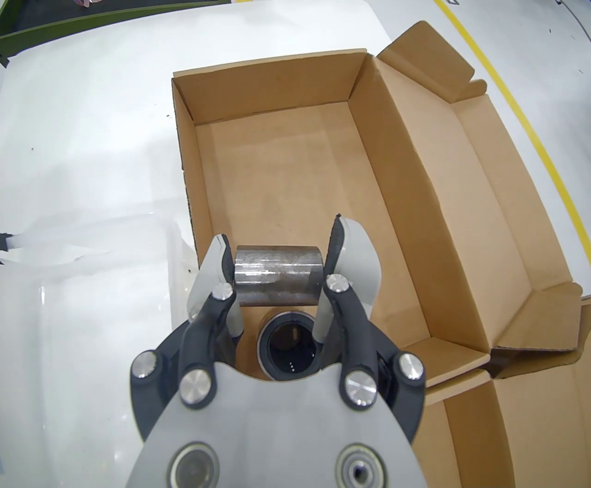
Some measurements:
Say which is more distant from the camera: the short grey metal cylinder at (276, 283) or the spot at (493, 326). the spot at (493, 326)
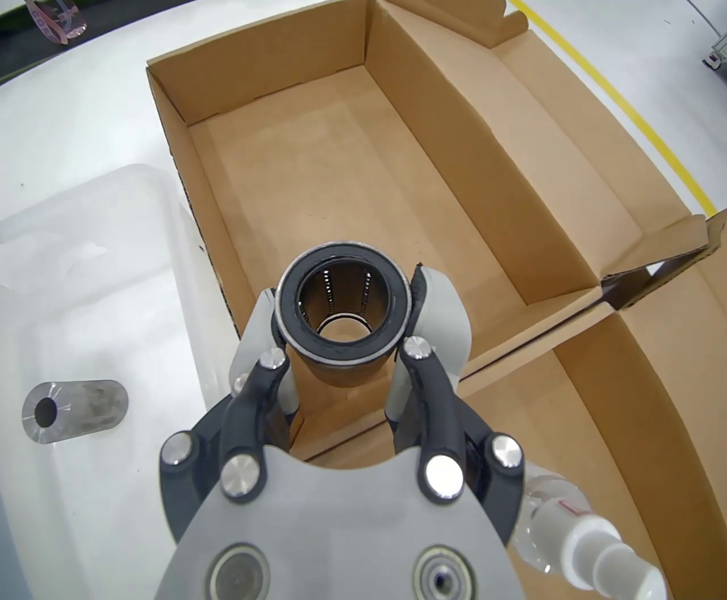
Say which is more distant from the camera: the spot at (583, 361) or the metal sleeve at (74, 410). the spot at (583, 361)
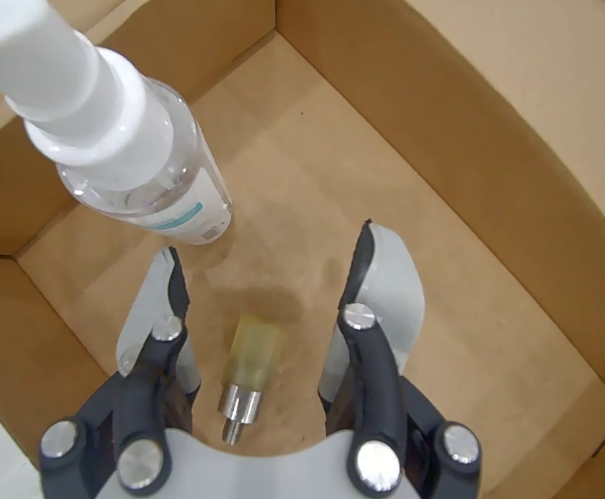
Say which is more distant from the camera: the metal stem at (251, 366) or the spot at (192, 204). the metal stem at (251, 366)
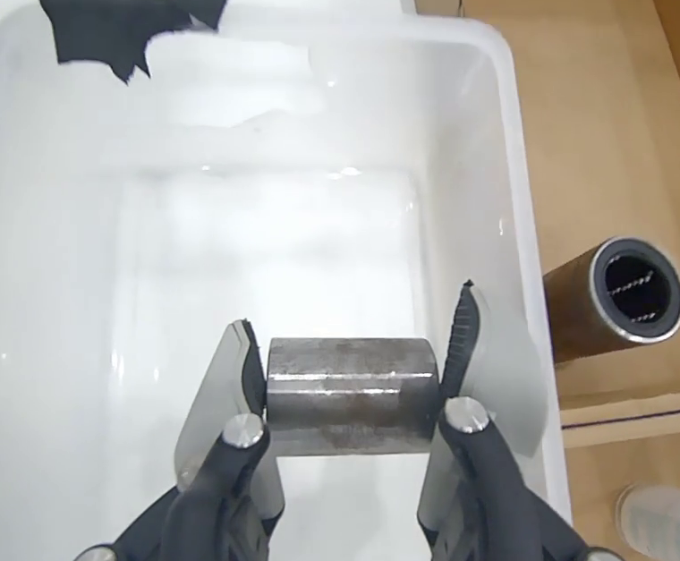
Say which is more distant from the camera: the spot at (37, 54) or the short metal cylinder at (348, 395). the spot at (37, 54)
